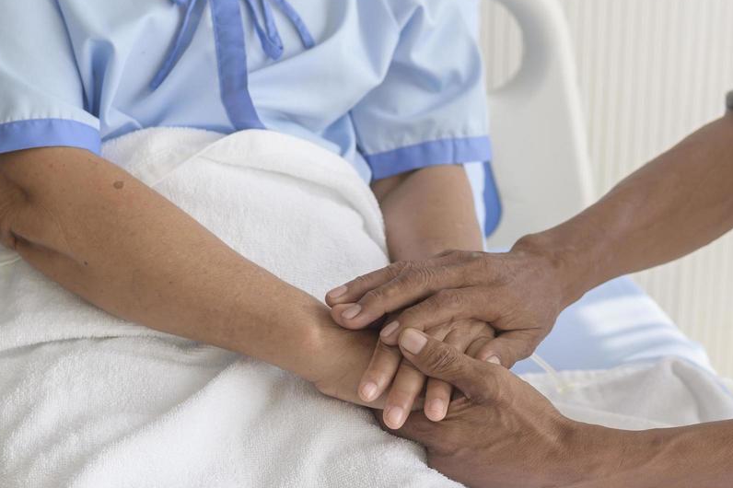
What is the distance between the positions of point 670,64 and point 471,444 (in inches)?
51.0

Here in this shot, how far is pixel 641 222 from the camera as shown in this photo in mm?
1407

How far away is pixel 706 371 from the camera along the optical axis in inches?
52.9

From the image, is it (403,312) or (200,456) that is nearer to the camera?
(200,456)

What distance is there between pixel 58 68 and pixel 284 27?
10.7 inches

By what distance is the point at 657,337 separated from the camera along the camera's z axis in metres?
1.61

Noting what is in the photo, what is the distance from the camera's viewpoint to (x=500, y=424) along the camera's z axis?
108 cm

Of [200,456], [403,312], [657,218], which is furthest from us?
[657,218]

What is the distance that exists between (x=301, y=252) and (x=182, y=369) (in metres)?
0.21

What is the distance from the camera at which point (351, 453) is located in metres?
1.01

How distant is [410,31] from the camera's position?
4.80ft

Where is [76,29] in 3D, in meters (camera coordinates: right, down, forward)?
(-0.28, -0.21, 1.24)

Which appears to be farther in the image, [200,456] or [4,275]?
[4,275]

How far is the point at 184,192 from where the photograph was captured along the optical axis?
124cm

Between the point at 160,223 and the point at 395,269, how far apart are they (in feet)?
0.76

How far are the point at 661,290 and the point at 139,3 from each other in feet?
4.50

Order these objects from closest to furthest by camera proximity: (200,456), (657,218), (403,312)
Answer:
(200,456), (403,312), (657,218)

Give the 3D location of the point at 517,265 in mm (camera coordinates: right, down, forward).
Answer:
(164, 23, 1310)

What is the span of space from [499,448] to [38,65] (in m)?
0.57

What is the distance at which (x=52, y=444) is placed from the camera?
0.99m

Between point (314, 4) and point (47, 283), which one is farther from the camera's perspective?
point (314, 4)

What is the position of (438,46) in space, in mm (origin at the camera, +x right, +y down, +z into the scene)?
(89, -241, 1489)

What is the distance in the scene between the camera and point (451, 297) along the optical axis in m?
1.22
